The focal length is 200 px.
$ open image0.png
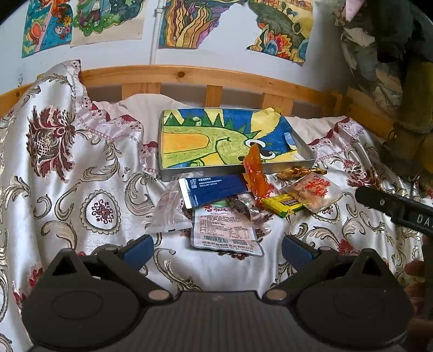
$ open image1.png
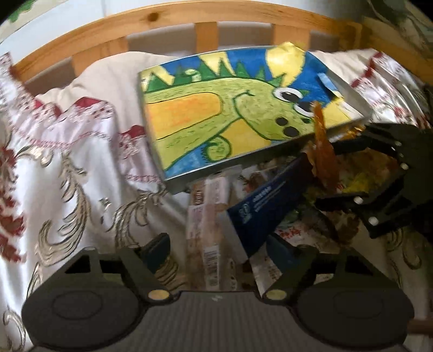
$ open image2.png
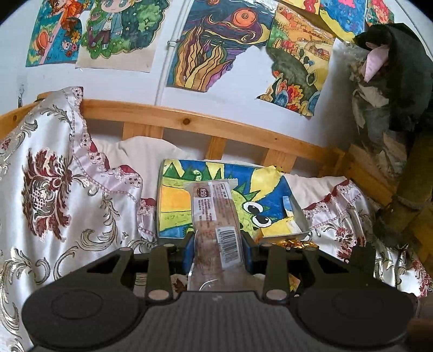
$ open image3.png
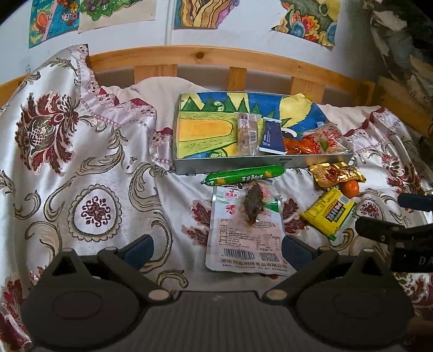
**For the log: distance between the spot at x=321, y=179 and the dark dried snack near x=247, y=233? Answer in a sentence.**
The Euclidean distance from the spot at x=321, y=179 to the dark dried snack near x=247, y=233 measures 183mm.

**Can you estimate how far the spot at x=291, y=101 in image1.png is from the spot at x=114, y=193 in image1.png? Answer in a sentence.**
Taking depth into account, the spot at x=114, y=193 in image1.png and the spot at x=291, y=101 in image1.png are 292mm apart.

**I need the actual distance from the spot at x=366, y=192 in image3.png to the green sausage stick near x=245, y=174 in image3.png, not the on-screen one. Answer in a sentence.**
The estimated distance from the green sausage stick near x=245, y=174 in image3.png to the spot at x=366, y=192 in image3.png is 224mm.

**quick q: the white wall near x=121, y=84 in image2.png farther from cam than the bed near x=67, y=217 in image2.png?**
Yes

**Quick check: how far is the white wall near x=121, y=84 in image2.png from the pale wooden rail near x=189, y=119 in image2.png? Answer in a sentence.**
The actual distance between the white wall near x=121, y=84 in image2.png and the pale wooden rail near x=189, y=119 in image2.png is close to 240mm.

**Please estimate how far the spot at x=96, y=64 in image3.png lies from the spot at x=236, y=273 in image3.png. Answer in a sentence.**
Measured in 3D, the distance from the spot at x=96, y=64 in image3.png to the spot at x=236, y=273 in image3.png is 588mm.

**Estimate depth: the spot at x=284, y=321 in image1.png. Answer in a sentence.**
From where the picture was taken, the spot at x=284, y=321 in image1.png is about 46mm away.

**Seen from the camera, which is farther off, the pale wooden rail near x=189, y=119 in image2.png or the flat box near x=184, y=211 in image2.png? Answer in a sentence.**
Of the pale wooden rail near x=189, y=119 in image2.png and the flat box near x=184, y=211 in image2.png, the one with the larger depth is the pale wooden rail.

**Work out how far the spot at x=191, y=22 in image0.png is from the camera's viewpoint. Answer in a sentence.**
Relative to the camera, the spot at x=191, y=22 in image0.png sits at a depth of 458mm.

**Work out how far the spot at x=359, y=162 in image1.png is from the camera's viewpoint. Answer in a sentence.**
The spot at x=359, y=162 in image1.png is at a depth of 217mm.

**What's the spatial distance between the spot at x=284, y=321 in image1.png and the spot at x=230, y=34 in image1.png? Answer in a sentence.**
The spot at x=284, y=321 in image1.png and the spot at x=230, y=34 in image1.png are 480mm apart.

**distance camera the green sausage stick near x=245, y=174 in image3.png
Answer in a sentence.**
The camera depth at the green sausage stick near x=245, y=174 in image3.png is 301mm.

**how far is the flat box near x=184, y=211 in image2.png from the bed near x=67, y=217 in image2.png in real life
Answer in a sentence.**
The direct distance between the bed near x=67, y=217 in image2.png and the flat box near x=184, y=211 in image2.png works out to 253mm.

